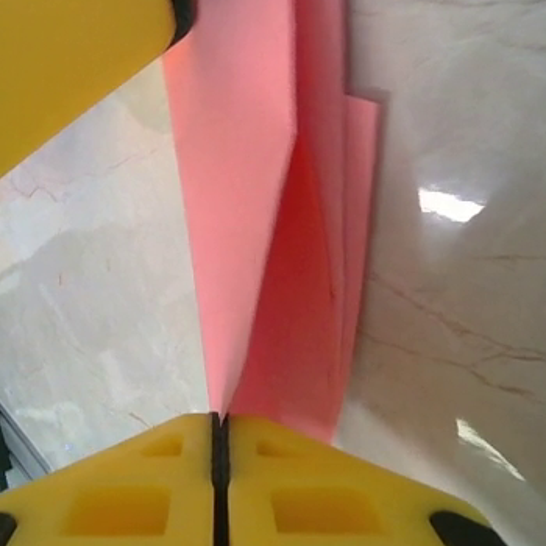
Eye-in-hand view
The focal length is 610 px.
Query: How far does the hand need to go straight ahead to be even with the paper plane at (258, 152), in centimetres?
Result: 2.1
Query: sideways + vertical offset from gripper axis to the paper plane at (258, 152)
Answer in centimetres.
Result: right 0.6, up 4.0
